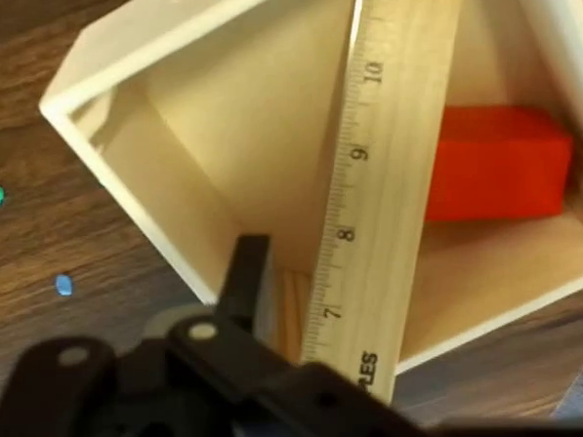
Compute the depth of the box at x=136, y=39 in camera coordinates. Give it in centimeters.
Looks like 18.2 cm.
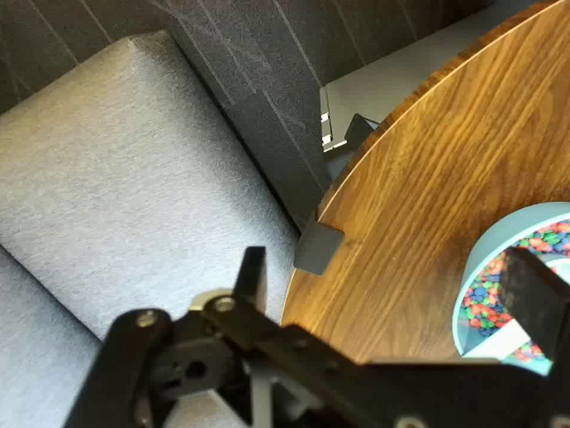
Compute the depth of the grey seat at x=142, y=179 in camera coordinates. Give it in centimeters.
Looks like 100.0 cm.
